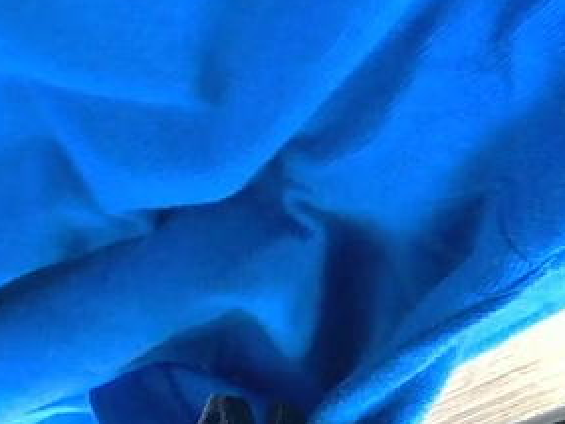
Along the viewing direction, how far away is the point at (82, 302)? 0.135 m.
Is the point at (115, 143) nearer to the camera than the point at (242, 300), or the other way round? The point at (115, 143).
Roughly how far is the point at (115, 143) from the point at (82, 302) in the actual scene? 0.036 m.
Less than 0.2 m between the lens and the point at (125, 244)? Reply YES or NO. YES.
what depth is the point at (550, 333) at 0.216 m.
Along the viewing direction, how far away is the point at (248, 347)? 0.144 m.
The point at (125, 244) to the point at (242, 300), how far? 0.022 m.
